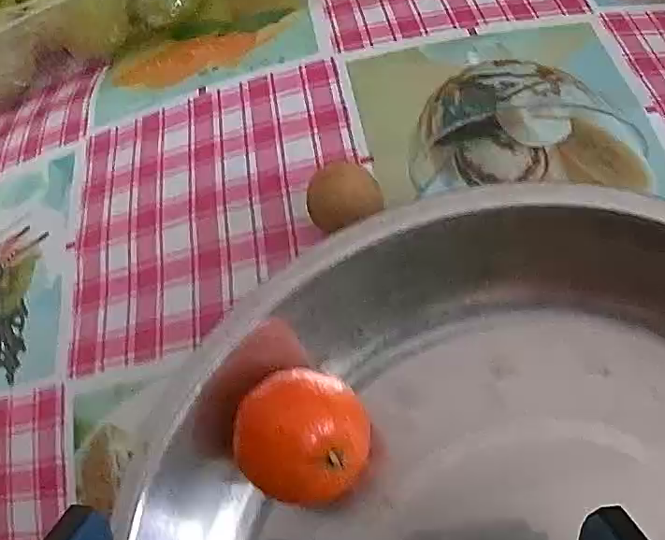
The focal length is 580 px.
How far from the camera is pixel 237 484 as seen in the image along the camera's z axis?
0.517ft

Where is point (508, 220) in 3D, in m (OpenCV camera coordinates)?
(0.050, -0.015, 0.158)

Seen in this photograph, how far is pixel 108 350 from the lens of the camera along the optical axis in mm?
201

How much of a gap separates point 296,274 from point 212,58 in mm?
158

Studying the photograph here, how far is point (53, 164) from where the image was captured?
258mm

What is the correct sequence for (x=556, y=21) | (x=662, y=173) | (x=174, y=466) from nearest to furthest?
(x=174, y=466) < (x=662, y=173) < (x=556, y=21)

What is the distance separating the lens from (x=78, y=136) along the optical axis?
263 millimetres

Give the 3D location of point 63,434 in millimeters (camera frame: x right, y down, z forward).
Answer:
(-100, 58, 188)

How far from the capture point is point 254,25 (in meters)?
0.273

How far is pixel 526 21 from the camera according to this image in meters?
0.236

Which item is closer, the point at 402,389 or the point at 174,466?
the point at 174,466

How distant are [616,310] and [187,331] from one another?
0.144 m

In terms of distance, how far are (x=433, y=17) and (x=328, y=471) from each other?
0.207 m

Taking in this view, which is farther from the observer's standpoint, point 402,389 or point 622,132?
point 622,132

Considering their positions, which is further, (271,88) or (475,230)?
(271,88)

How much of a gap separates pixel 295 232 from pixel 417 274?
5.9 centimetres

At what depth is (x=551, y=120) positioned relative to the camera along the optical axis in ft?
0.687

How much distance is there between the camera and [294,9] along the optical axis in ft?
0.897

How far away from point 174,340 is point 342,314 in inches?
2.64

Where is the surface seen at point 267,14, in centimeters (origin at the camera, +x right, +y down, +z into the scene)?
(-3.3, -13.4, 27.7)

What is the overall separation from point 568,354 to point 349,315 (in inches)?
2.69

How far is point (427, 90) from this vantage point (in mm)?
228

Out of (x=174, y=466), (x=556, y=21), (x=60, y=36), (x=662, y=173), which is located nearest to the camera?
(x=174, y=466)
